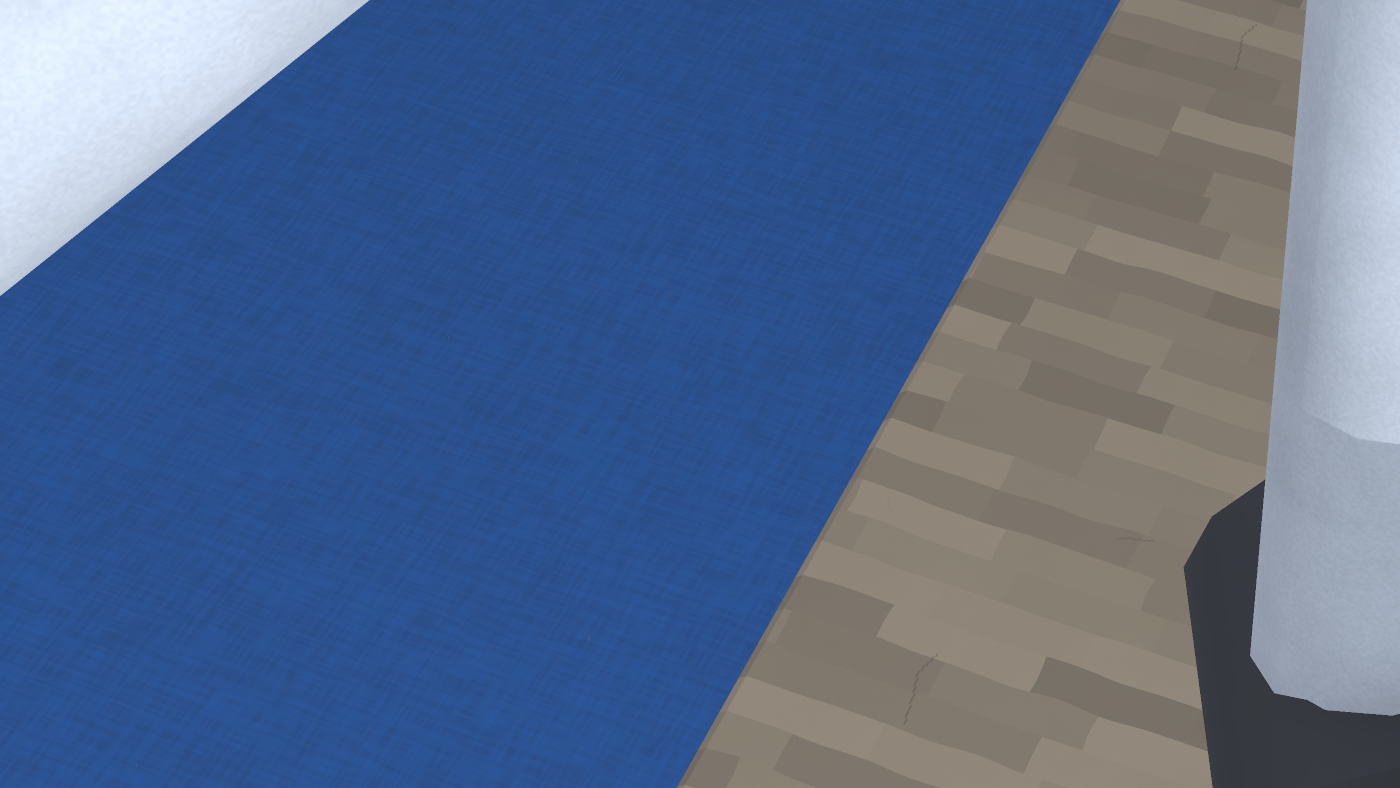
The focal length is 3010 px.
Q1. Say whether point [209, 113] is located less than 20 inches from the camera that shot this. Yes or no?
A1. yes

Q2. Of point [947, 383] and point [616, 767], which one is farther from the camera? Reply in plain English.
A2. Point [616, 767].

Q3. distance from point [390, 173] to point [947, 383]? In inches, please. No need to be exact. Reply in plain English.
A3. My estimate is 59 inches.

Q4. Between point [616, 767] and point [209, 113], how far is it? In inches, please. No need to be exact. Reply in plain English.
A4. It comes to 60 inches.

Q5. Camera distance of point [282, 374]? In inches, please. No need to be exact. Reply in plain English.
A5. Maybe 81 inches.

